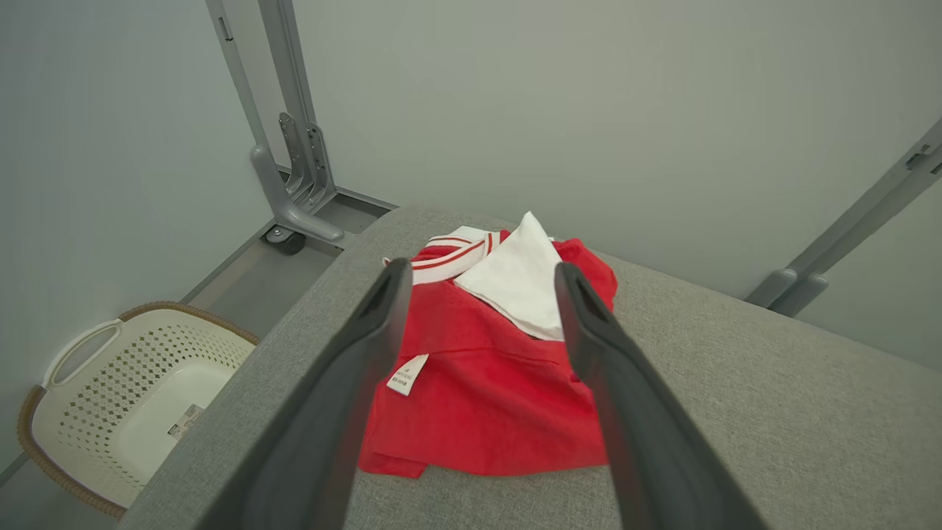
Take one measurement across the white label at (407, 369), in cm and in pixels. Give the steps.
Actual size ≈ 2.7 cm
Opposite edges: (396, 391), (414, 357)
Size in the image = √((414 - 396)² + (391 - 357)²) = 38 px
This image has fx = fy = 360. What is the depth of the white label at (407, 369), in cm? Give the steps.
Depth = focal length × actual size / size in the image = 360 × 2.7 / 38 = 25.6 cm
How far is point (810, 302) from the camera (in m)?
0.622
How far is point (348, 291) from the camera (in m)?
0.359
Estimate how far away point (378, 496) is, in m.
0.230
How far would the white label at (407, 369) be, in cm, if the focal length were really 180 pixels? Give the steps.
Depth = focal length × actual size / size in the image = 180 × 2.7 / 38 = 12.8 cm
